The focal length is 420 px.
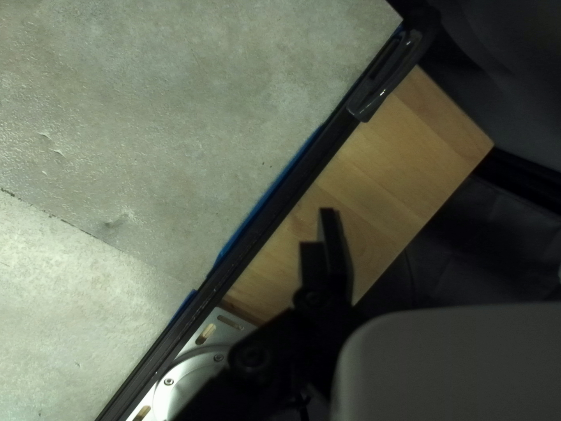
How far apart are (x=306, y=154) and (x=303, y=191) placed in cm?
3.3

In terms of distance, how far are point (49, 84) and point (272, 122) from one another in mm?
174

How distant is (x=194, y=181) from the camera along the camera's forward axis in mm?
362

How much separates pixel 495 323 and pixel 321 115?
0.303 metres

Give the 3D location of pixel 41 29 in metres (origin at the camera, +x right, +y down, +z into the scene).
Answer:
(-0.171, -0.130, 0.299)

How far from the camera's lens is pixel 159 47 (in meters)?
0.318

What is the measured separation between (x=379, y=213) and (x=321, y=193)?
66mm

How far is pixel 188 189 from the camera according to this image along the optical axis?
1.194 feet

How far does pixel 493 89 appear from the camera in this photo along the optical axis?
340 mm

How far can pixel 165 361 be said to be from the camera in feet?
1.344

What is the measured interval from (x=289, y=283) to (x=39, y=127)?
26.0 cm

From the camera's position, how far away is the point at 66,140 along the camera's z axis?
0.330 meters

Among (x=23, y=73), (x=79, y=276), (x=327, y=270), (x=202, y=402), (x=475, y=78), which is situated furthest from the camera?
(x=79, y=276)

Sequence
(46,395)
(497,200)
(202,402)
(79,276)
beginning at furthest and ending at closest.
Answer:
(497,200), (46,395), (79,276), (202,402)

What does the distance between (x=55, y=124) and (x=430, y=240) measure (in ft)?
4.189

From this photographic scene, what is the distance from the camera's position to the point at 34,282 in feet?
1.209

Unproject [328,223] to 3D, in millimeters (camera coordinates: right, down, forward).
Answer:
(16, 4, 134)

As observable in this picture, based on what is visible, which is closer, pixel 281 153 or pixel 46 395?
pixel 281 153

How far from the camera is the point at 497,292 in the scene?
4.958 feet

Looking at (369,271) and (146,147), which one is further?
(369,271)

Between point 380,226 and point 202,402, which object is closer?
point 202,402

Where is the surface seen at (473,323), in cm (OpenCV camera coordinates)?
(3.6, 2.1, 7.8)

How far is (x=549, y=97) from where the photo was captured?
30.3 cm
